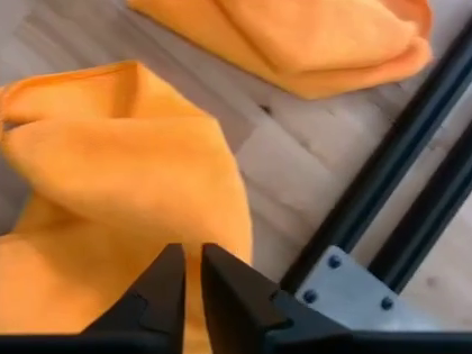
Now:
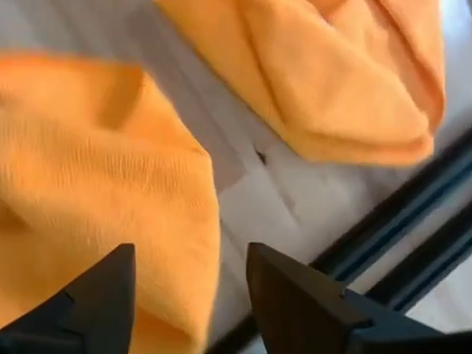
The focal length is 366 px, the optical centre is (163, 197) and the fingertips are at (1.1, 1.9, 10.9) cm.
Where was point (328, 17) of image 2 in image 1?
out of view
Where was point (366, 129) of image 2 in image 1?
[354, 53]
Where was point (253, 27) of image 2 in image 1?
out of view
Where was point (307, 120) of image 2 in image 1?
[294, 61]
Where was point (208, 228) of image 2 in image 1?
[229, 175]
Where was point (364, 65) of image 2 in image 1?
out of view
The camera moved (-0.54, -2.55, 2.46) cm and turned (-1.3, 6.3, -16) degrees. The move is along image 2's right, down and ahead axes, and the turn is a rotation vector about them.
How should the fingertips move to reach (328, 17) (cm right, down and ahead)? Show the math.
Match in image 1: out of view, so can't triangulate
Estimated depth: about 21.9 cm
Right of the camera: about 10.0 cm
Down from the camera: about -10.9 cm
From the fingertips = (right, down, depth) - fingertips = (10.0, -10.9, 21.9) - (1.1, 1.9, 10.9) = (8.9, -12.8, 11.0) cm
Between the fingers? no
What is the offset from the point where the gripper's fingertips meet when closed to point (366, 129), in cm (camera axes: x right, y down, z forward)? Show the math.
Match in image 1: (354, 53)
Lens distortion: small
With the camera's turn undone = (354, 53) rotated by (1.3, -6.3, 16) degrees = (338, 102)
Disparity in x = 338 - 366 = -28 px
Pixels from centre = 338 - 163 = 175 px
Depth = (focal length * move right - pixels from centre * move ahead) / disparity = (366 * (-0.54) - 175 * 2.46) / (-28) = (-197.64 - 430.5) / (-28) = -628.14 / (-28) = 22.4 cm
Right of the camera = (x - centre x) * depth / focal length = (366 - 163) * 22.4 / 366 = 12.4 cm
Down from the camera = (y - centre y) * depth / focal length = (129 - 197) * 22.4 / 366 = -4.2 cm
From the fingertips = (right, down, depth) - fingertips = (12.4, -4.2, 22.4) - (1.1, 1.9, 10.9) = (11.3, -6.1, 11.5) cm
Between the fingers? no
